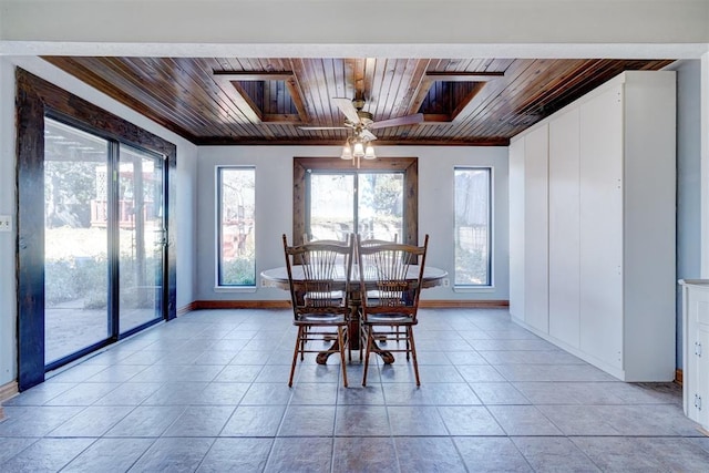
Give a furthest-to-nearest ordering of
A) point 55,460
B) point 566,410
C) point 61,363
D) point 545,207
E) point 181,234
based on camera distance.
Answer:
point 181,234
point 545,207
point 61,363
point 566,410
point 55,460

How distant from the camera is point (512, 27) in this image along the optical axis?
78.6 inches

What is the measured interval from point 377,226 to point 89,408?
3.98 meters

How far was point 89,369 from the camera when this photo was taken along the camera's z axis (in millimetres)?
2953

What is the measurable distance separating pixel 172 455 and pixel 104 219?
2538 mm

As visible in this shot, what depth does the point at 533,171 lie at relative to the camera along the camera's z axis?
3.96m

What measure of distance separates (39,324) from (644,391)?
174 inches

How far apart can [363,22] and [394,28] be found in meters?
0.18

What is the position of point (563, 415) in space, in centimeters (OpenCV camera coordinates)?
(130, 111, 221)

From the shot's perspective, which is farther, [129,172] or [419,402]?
[129,172]

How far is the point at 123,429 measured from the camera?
2.07 metres

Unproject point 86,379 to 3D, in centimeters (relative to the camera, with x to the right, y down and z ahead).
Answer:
(-206, 110, 275)

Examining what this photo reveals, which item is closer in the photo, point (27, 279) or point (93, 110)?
point (27, 279)

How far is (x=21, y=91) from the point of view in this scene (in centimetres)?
249

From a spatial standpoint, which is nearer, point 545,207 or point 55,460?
point 55,460

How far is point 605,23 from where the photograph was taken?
78.2 inches

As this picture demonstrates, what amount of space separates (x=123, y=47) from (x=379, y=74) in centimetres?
184

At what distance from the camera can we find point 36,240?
2.61m

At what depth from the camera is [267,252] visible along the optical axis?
5348mm

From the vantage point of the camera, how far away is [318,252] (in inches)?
102

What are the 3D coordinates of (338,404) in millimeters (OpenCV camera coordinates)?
(-106, 1106, 2346)

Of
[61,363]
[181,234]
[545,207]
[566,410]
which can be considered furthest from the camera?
[181,234]

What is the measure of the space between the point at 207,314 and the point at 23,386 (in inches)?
96.9
